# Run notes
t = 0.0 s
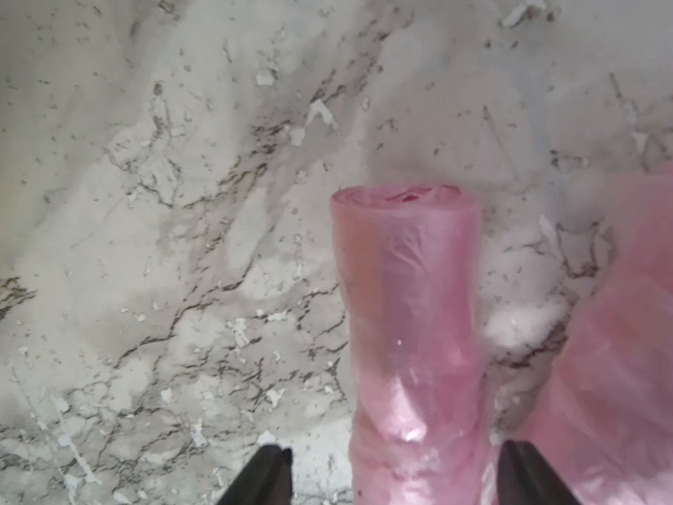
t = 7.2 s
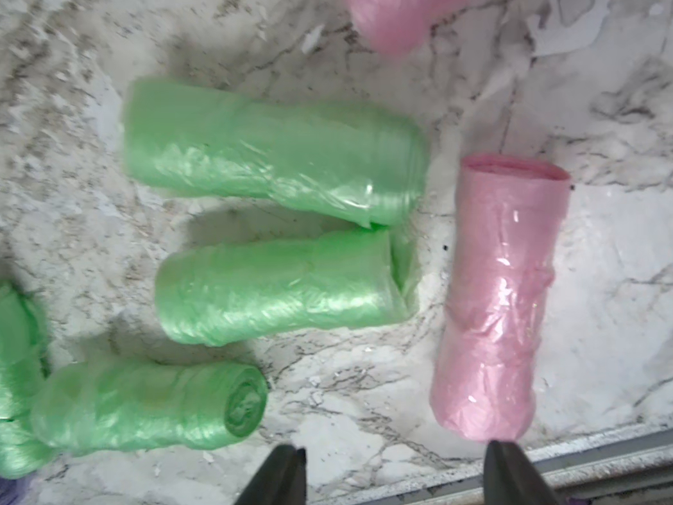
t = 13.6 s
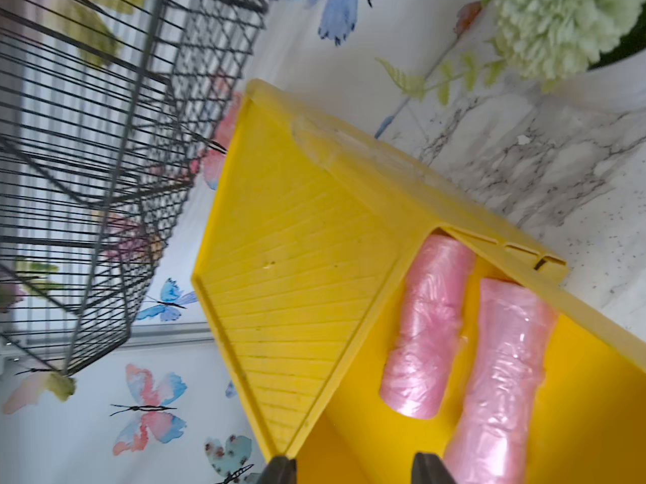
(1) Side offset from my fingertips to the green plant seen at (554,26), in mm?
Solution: right: 93
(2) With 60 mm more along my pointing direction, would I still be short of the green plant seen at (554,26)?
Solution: yes
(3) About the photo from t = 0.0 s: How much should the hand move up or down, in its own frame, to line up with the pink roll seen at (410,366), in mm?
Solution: up: 12
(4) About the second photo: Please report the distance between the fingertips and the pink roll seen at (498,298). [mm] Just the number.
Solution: 69
